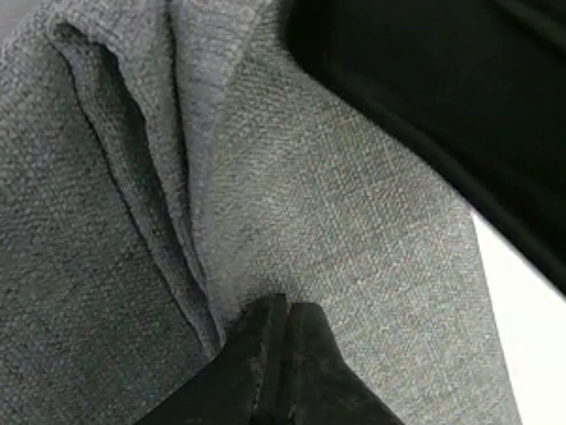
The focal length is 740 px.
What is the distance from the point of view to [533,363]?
0.238 meters

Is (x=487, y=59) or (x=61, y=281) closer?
(x=487, y=59)

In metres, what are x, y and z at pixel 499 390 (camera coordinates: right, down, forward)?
(0.058, 0.048, 0.194)

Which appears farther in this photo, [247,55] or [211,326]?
[211,326]

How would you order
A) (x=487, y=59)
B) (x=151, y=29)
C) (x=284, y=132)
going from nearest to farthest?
(x=487, y=59) < (x=151, y=29) < (x=284, y=132)

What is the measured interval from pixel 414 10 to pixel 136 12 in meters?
0.042

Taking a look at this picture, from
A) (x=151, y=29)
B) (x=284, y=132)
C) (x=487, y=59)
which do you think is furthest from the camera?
(x=284, y=132)

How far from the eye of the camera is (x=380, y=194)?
0.488 ft

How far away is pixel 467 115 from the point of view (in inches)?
3.57

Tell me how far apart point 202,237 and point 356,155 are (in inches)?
1.38

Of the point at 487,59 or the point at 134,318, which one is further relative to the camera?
the point at 134,318

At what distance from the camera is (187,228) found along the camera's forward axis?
0.127 meters

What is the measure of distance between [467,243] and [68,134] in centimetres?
9.3

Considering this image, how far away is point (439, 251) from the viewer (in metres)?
0.163

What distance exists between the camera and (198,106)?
11.5 centimetres

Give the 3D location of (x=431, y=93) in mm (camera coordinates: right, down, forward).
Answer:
(19, -15, 93)

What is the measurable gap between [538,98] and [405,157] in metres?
0.064

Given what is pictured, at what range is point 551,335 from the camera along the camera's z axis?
0.793 feet

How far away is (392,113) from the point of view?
0.322 feet

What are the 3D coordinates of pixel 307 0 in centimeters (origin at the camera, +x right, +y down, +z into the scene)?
(0.3, -3.0, 10.3)

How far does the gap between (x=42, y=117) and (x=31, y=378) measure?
0.044 metres

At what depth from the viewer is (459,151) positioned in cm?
9.3

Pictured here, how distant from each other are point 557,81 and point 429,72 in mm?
17
